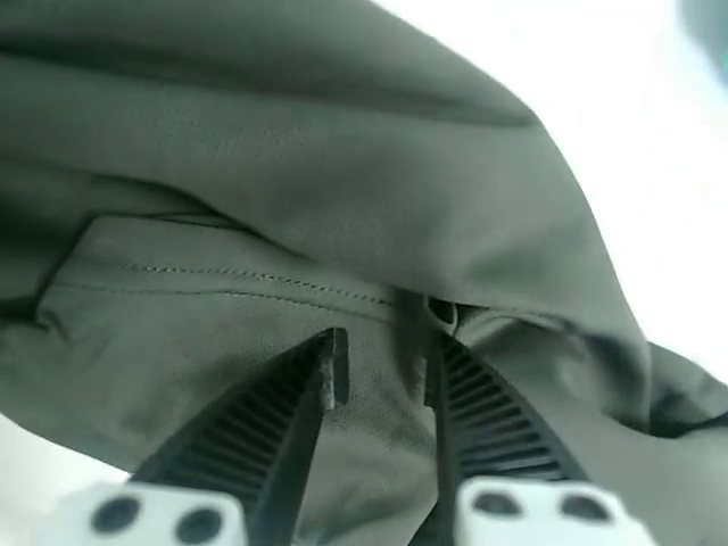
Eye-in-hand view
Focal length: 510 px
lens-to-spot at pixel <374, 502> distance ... 15.0 centimeters
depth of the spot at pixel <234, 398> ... 10.1 centimeters
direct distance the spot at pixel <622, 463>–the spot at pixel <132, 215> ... 15.0 centimeters
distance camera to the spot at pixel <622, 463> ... 14.4 centimeters
